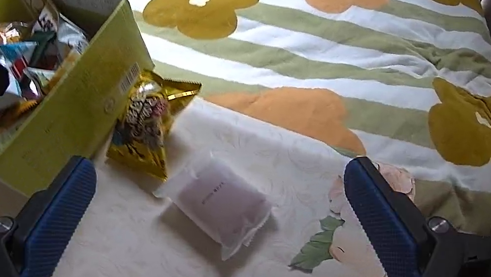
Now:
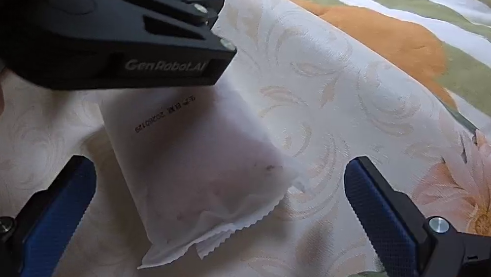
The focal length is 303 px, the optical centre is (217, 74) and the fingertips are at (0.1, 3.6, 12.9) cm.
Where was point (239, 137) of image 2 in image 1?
[246, 191]
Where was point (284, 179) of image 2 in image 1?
[269, 204]
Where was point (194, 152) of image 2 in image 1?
[231, 203]
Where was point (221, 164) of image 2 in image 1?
[244, 204]
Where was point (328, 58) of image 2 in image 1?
[272, 144]
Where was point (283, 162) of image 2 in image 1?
[266, 197]
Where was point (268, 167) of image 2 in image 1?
[261, 201]
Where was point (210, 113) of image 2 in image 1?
[231, 186]
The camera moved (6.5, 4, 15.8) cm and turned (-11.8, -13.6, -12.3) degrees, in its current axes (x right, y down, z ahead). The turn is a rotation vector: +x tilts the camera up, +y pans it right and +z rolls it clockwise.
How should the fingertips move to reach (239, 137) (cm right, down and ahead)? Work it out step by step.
Same point in image 1: (246, 191)
Lens distortion: small
Without the rotation = (246, 191) rotated by (11.8, 13.6, 12.3) degrees = (298, 138)
Disparity in x = 298 − 239 = 59 px
Pixels from centre = 298 − 217 = 81 px
Depth = (focal length × move right − pixels from centre × move ahead) / disparity = (303 × 6.5 − 81 × 15.8) / 59 = (1969.5 − 1279.8) / 59 = 689.7 / 59 = 11.7 cm
Right of the camera = (x − centre x) × depth / focal length = (239 − 217) × 11.7 / 303 = 0.8 cm
Down from the camera = (y − centre y) × depth / focal length = (137 − 74) × 11.7 / 303 = 2.4 cm
Offset = (right, down, depth) − fingertips = (0.8, 2.4, 11.7) − (0.1, 3.6, 12.9) = (0.7, -1.2, -1.2) cm
Between the fingers? maybe
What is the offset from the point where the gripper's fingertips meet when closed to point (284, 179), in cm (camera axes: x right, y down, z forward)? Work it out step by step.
Same point in image 1: (269, 204)
Lens distortion: noticeable, but triangulation still works here
Without the rotation = (269, 204) rotated by (11.8, 13.6, 12.3) degrees = (318, 156)
Disparity in x = 318 − 284 = 34 px
Pixels from centre = 318 − 217 = 101 px
Depth = (focal length × move right − pixels from centre × move ahead) / disparity = (303 × 6.5 − 101 × 15.8) / 34 = (1969.5 − 1595.8) / 34 = 373.7 / 34 = 11.0 cm
Right of the camera ≈ 2.6 cm
Down from the camera ≈ 4.0 cm
Offset = (right, down, depth) − fingertips = (2.6, 4.0, 11.0) − (0.1, 3.6, 12.9) = (2.5, 0.4, -1.9) cm
Between the fingers? maybe
